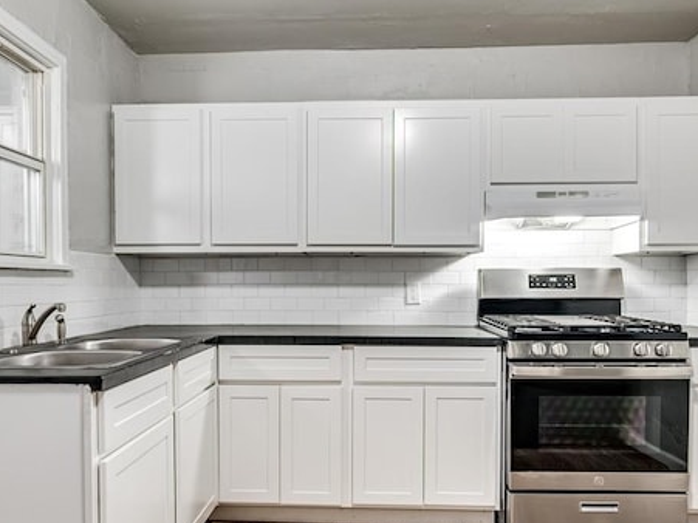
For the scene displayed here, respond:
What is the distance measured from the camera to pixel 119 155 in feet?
10.4

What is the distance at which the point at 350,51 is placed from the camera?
3.57 meters

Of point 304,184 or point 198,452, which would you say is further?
point 304,184

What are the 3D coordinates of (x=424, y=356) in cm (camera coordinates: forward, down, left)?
(280, 45, -35)

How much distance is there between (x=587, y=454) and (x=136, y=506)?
1956 mm

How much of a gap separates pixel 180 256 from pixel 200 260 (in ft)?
0.44

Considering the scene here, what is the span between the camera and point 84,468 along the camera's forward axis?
157cm

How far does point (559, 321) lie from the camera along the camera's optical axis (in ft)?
10.2

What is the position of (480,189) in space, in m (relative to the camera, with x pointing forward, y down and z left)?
(3.13, -0.37, -0.68)

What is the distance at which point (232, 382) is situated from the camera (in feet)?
9.28

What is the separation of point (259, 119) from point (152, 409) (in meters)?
1.71

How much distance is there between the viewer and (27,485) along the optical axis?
62.0 inches

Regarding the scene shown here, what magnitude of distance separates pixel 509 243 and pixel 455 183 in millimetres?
590

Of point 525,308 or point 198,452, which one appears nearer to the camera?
point 198,452

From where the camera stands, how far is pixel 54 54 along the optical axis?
2.59m

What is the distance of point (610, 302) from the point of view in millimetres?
3427

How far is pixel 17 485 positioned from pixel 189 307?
195 cm

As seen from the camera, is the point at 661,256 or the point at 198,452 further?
the point at 661,256

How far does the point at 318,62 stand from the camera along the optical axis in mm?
3567

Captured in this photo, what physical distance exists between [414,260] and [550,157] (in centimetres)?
91

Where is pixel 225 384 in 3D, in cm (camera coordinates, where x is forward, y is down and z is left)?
(283, 59, 60)
